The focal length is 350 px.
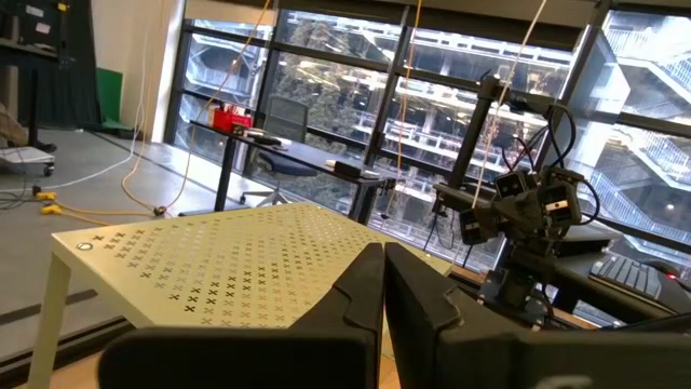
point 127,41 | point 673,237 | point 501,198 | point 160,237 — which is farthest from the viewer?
point 127,41

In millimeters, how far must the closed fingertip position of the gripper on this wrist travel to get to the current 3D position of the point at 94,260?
226

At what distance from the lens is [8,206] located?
2.256 metres

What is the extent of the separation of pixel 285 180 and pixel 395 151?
1.185 m

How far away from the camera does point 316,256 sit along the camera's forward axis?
0.348m

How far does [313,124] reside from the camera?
381.2 cm

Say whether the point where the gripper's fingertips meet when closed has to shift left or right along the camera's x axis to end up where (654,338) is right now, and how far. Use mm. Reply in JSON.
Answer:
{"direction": "right", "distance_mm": 21}

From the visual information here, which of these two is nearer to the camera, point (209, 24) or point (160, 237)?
point (160, 237)

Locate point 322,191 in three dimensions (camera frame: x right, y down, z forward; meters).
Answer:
(-0.264, -0.061, 3.515)

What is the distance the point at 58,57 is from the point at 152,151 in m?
1.466

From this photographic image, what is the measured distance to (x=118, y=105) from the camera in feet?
14.455

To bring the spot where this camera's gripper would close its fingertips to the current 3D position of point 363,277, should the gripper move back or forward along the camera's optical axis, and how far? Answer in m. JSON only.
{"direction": "back", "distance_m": 0.030}

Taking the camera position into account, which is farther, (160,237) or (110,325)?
(110,325)

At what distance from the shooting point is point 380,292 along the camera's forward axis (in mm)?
73

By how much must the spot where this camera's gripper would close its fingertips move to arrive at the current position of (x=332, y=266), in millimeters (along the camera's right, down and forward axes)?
(-26, 46, 226)

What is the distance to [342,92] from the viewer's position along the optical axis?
3.679 meters

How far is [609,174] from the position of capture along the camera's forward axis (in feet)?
9.136

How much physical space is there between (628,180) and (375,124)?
2.203m

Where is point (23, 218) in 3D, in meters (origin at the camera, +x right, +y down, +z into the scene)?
(-2.050, 0.132, 2.180)

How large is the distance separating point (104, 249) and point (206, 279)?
0.079m

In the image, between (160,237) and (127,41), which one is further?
(127,41)

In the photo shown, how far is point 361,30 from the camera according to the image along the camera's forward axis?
3.553 meters

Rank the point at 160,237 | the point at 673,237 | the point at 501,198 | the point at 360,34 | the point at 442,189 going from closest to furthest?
1. the point at 160,237
2. the point at 501,198
3. the point at 442,189
4. the point at 673,237
5. the point at 360,34

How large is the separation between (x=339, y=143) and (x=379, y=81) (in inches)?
29.41

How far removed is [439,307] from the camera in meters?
0.066

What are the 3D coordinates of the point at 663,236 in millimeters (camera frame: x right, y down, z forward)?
(2433, 295, 2672)

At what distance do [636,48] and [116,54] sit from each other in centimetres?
539.3
